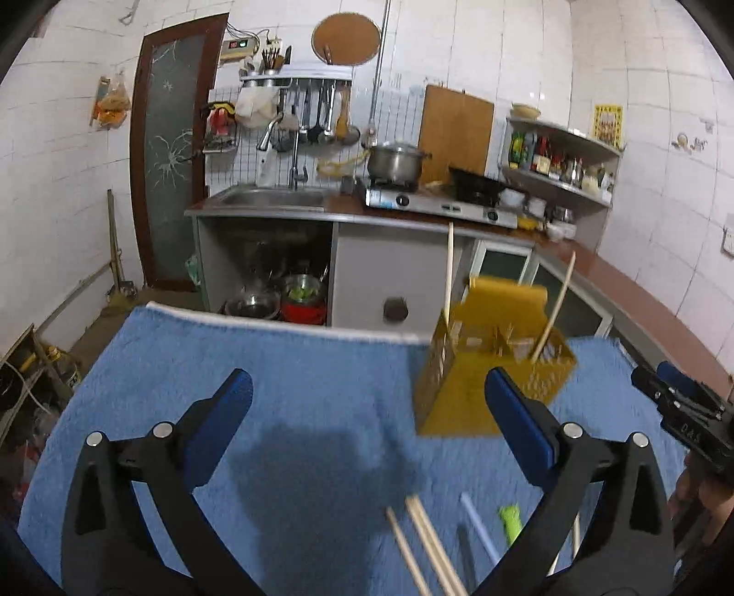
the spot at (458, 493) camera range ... 22.5cm.
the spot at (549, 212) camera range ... 149.3cm.
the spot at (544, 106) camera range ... 129.1cm.
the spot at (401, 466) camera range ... 25.2cm.
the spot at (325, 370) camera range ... 36.1cm.
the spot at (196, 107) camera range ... 115.7cm.
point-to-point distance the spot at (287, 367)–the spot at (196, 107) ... 167.7cm.
